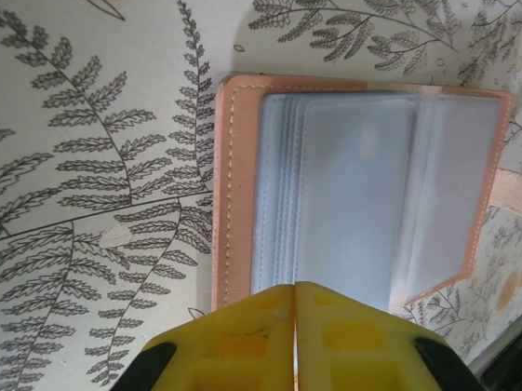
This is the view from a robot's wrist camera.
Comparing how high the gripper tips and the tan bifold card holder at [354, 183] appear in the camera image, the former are lower.
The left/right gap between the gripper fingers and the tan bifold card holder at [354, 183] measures 0.02 m to the right.
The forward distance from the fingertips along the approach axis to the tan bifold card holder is 0.04 m.
